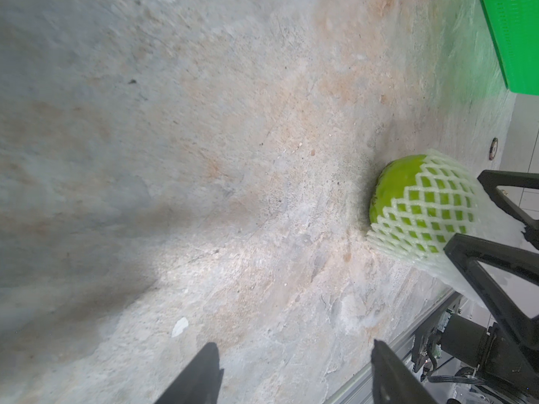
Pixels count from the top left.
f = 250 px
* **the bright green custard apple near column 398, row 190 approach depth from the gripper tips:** 11.2 centimeters
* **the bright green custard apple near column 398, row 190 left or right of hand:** right
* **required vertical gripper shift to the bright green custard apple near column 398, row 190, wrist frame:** up: 1.1 centimeters
